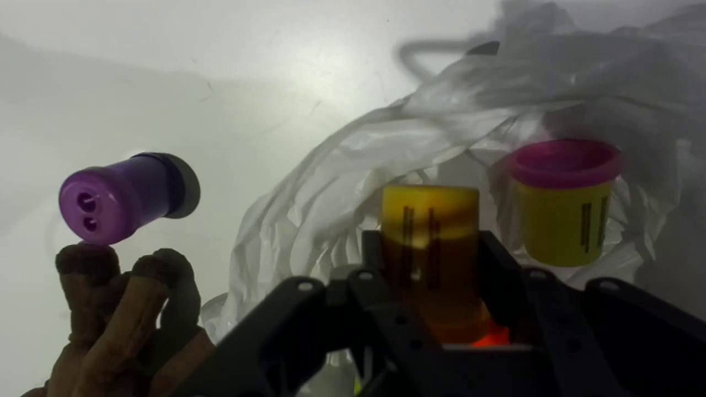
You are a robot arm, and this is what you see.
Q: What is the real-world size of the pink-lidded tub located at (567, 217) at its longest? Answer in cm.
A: 6.6 cm.
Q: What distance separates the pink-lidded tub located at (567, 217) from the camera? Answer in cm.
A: 19.4 cm.
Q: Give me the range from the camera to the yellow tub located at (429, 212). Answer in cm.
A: 15.6 cm.
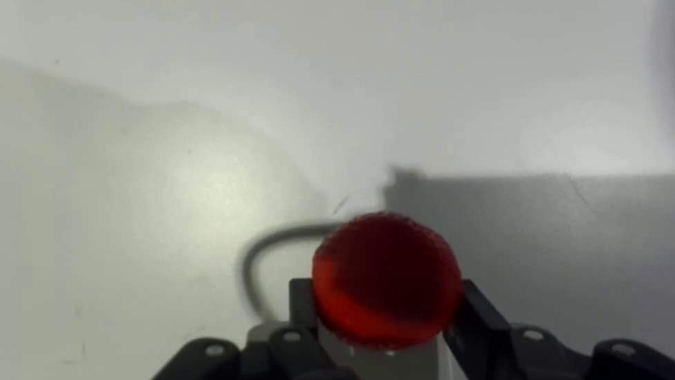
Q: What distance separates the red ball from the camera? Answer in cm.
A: 14.7 cm.
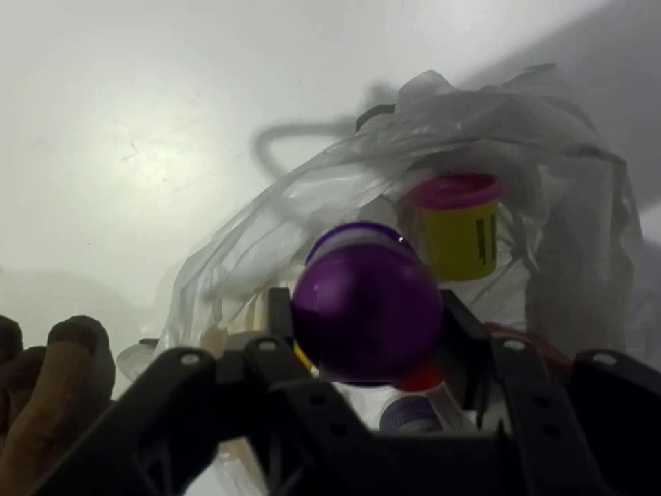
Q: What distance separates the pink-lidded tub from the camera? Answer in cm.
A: 29.5 cm.
